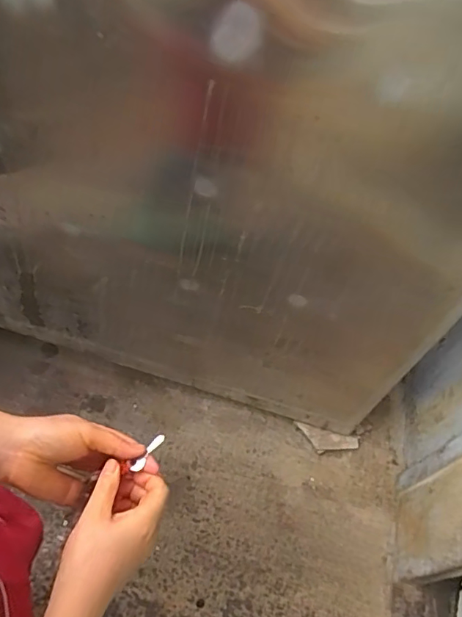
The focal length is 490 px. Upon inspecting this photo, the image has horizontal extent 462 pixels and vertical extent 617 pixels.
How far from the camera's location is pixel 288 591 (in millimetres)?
1066

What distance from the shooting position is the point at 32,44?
64.7 centimetres

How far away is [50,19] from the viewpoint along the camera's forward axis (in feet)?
2.02

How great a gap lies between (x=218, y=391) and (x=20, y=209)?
640mm

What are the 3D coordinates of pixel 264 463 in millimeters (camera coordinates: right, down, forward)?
(84, 391, 1235)

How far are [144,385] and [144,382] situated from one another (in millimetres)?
14

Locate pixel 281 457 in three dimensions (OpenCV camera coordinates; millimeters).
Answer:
(131, 385, 1258)

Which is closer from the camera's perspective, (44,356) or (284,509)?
(284,509)

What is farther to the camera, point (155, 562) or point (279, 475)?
point (279, 475)

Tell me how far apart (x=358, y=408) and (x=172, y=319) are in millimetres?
490

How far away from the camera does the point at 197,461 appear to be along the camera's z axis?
122.1 cm

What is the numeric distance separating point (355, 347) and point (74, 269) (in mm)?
601

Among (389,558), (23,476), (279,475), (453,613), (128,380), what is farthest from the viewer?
(128,380)

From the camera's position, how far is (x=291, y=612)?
3.427ft

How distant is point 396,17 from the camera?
1.09 m

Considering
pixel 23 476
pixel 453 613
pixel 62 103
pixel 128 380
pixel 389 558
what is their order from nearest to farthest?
pixel 23 476 → pixel 62 103 → pixel 453 613 → pixel 389 558 → pixel 128 380

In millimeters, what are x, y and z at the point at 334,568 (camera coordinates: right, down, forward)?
(232, 585, 1100)

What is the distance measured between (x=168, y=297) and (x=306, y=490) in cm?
60.3

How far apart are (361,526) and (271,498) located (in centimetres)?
22.0

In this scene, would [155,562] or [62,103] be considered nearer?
[62,103]

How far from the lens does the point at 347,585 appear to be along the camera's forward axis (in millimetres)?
1079

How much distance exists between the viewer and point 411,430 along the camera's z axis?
123.2 centimetres

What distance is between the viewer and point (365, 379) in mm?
1036
